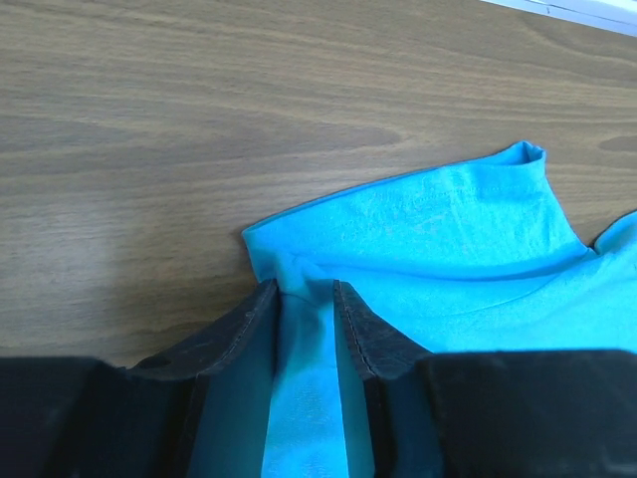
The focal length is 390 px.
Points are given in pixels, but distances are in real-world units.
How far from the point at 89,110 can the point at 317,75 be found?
89mm

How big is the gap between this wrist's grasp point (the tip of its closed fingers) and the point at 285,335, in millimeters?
25

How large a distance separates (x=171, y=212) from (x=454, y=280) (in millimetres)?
137

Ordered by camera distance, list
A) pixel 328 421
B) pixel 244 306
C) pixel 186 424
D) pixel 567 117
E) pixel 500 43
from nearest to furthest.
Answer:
pixel 186 424
pixel 244 306
pixel 328 421
pixel 500 43
pixel 567 117

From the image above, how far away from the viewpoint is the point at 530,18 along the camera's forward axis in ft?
0.704

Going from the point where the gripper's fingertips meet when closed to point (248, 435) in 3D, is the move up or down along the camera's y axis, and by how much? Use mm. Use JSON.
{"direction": "down", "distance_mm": 39}

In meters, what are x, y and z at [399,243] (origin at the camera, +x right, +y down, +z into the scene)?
(0.037, 0.000, 0.182)

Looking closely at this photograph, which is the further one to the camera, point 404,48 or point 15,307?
point 404,48

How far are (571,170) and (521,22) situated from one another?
0.090 metres

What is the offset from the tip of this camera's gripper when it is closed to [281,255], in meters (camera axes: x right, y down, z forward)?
(-0.010, -0.012, 0.009)

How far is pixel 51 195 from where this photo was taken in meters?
0.131

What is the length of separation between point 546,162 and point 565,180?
0.063 feet

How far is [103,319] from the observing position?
0.454ft

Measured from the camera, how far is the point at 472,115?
0.201 metres

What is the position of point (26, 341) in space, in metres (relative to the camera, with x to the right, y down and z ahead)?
(-0.099, 0.033, 0.130)

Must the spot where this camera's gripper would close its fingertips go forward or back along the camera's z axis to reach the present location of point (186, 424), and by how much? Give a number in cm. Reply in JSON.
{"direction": "back", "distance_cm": 8.8}

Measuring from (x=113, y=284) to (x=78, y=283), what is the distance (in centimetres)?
1.1

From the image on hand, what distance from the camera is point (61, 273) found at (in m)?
0.133

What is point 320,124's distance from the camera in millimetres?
168

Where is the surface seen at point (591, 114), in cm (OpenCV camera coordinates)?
(16.7, -8.0, 23.8)

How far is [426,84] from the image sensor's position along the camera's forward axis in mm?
189

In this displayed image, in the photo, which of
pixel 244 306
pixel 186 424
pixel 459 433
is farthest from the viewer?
pixel 244 306

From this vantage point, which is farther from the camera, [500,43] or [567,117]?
[567,117]

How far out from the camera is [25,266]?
12.9cm

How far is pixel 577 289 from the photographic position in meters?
0.220

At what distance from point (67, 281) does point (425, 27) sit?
190mm

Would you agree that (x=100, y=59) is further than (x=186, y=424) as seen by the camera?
Yes
